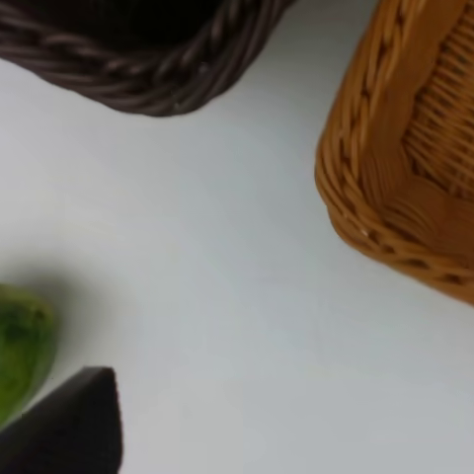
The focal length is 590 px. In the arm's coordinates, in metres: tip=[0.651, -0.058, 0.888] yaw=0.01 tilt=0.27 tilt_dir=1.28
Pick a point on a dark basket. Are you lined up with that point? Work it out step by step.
Dark basket: at (72, 43)
Going straight down, the gripper lands at: (286, 263)
Offset right in the image ≈ -0.064 m
Offset up in the image ≈ 0.081 m
Image right, in the arm's axes = (cos(yaw), sin(yaw)) = (cos(0.01), sin(0.01)) = (1.000, 0.010)
Image up, in the arm's axes = (-sin(yaw), cos(yaw)) = (-0.010, 1.000)
Move = offset right * image right + offset up * image up = -0.064 * (1.000, 0.010) + 0.081 * (-0.010, 1.000) = (-0.065, 0.080) m
New position = tip + move = (0.651, -0.058) + (-0.065, 0.080) = (0.586, 0.022) m
Length of the move = sqrt((-0.065)^2 + 0.080^2) = 0.103 m
Lined up (within 0.02 m)? 0.103 >= 0.02, so no
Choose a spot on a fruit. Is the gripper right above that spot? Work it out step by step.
Fruit: at (24, 323)
Going straight down, the gripper lands at: (286, 263)
Offset right in the image ≈ -0.108 m
Offset up in the image ≈ -0.019 m
Image right, in the arm's axes = (cos(yaw), sin(yaw)) = (cos(0.01), sin(0.01)) = (1.000, 0.010)
Image up, in the arm's axes = (-sin(yaw), cos(yaw)) = (-0.010, 1.000)
Move = offset right * image right + offset up * image up = -0.108 * (1.000, 0.010) + (-0.019) * (-0.010, 1.000) = (-0.108, -0.020) m
New position = tip + move = (0.651, -0.058) + (-0.108, -0.020) = (0.543, -0.078) m
Length of the move = sqrt((-0.108)^2 + (-0.020)^2) = 0.110 m
Lined up (within 0.02 m)? 0.110 >= 0.02, so no
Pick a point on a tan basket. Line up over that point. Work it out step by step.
Tan basket: at (469, 158)
Going straight down, the gripper lands at: (286, 263)
Offset right in the image ≈ 0.081 m
Offset up in the image ≈ 0.048 m
Image right, in the arm's axes = (cos(yaw), sin(yaw)) = (cos(0.01), sin(0.01)) = (1.000, 0.010)
Image up, in the arm's axes = (-sin(yaw), cos(yaw)) = (-0.010, 1.000)
Move = offset right * image right + offset up * image up = 0.081 * (1.000, 0.010) + 0.048 * (-0.010, 1.000) = (0.081, 0.049) m
New position = tip + move = (0.651, -0.058) + (0.081, 0.049) = (0.732, -0.009) m
Length of the move = sqrt(0.081^2 + 0.049^2) = 0.095 m
Already lined up (within 0.02 m)? 0.095 >= 0.02, so no
